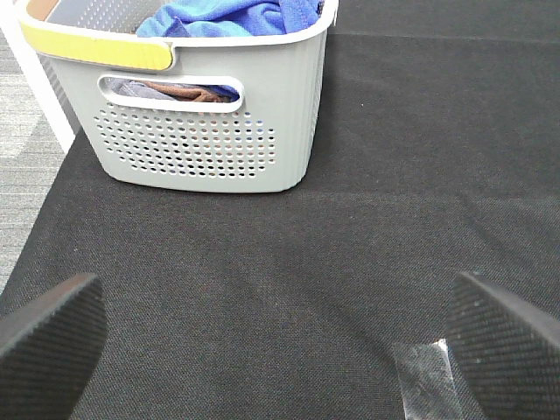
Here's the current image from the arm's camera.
Measure the basket at (x=211, y=141) to the spot at pixel (x=309, y=264), straight line.
1. 80 mm 2. 282 mm 3. 150 mm
3. 150 mm
How far does the basket at (x=211, y=141) lie from the point of view of this shot?
1. 404 mm 2. 691 mm
1. 404 mm
How far off is the yellow handle at (x=97, y=48) from whoever took this picture?
1. 512 mm 2. 137 mm 3. 213 mm 4. 330 mm
4. 330 mm
